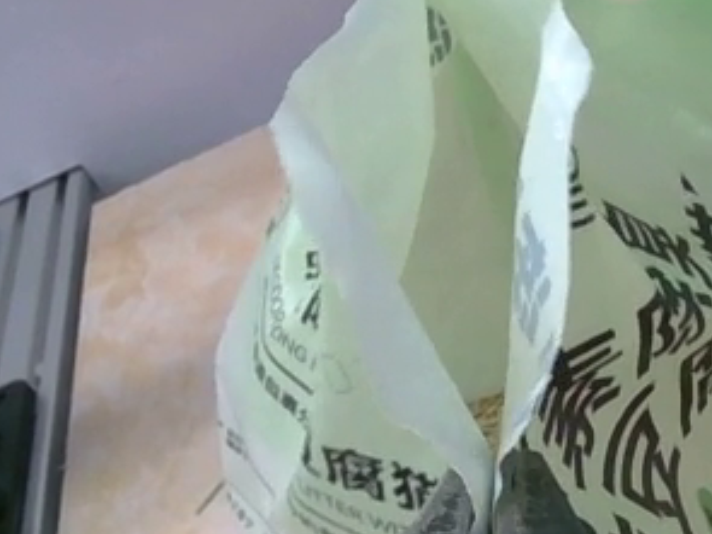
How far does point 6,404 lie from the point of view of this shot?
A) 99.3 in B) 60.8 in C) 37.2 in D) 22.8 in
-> D)
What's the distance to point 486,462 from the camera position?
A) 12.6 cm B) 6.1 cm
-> A)
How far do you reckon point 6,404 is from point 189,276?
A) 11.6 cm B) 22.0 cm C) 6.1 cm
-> A)
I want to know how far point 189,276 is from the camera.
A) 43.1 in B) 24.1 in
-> B)
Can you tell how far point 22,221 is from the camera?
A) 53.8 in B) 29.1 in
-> B)
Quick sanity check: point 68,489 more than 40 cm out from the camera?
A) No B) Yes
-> B)
